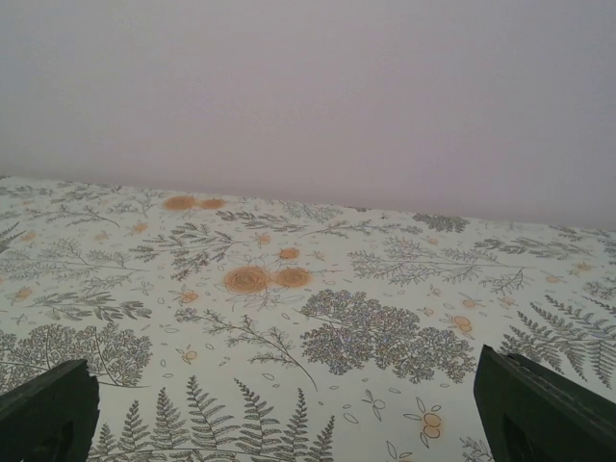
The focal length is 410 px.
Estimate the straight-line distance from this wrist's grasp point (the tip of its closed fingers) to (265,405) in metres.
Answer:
0.17

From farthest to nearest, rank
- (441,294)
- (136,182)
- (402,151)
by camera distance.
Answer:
(136,182), (402,151), (441,294)

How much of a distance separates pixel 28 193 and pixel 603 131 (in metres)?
0.65

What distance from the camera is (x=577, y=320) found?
1.055 feet

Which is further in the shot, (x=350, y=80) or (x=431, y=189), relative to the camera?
(x=431, y=189)

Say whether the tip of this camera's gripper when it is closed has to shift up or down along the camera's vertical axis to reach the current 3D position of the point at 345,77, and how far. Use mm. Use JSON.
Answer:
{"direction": "up", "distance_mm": 190}

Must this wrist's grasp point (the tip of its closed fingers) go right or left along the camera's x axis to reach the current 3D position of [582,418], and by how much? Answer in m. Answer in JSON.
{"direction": "right", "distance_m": 0.047}

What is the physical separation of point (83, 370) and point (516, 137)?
1.441 ft

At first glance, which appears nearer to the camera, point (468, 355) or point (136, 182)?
point (468, 355)

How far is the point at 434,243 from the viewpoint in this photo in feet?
1.36

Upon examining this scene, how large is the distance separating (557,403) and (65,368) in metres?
0.09

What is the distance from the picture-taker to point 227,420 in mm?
241

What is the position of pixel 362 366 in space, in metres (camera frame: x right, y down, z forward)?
(0.036, 0.091, 0.279)

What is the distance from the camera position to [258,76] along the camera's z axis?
43.7cm

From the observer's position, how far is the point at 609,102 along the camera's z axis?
391 millimetres

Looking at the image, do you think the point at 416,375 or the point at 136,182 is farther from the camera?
the point at 136,182

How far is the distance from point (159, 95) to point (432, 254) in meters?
0.35

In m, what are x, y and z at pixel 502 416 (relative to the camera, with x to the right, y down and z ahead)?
(0.042, 0.040, 0.092)

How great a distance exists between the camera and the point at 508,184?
0.45m

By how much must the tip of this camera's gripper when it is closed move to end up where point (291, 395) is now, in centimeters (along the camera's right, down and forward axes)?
(-0.8, 6.8, 16.4)

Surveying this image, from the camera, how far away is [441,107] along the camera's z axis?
42.1 cm

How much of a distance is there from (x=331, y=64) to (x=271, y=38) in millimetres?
66

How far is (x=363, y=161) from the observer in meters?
0.47

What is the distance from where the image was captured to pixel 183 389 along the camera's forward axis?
259mm

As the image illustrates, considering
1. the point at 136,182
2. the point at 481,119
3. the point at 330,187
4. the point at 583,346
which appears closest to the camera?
the point at 583,346

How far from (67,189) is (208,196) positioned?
0.641ft

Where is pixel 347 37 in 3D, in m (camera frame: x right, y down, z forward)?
(0.038, -0.187, 0.402)
